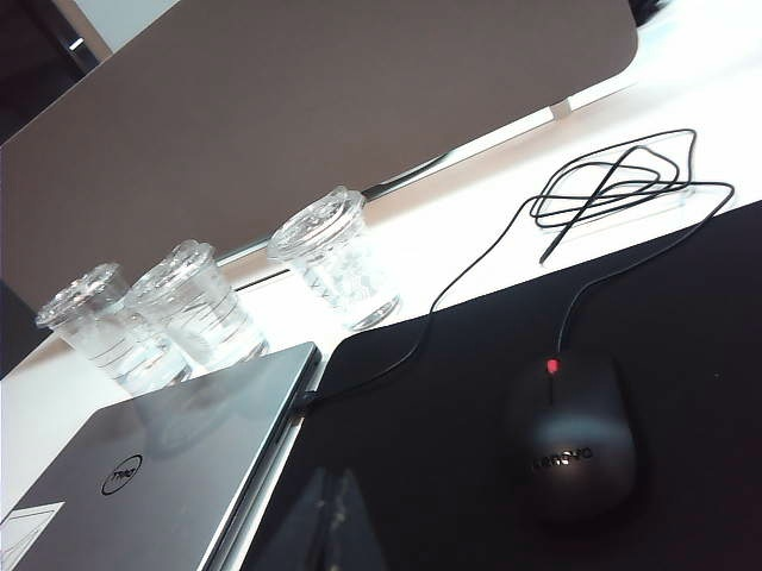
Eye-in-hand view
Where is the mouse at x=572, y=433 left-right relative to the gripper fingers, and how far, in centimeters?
right 9cm
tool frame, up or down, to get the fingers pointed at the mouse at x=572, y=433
down
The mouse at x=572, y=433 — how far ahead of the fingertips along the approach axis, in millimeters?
about 111mm
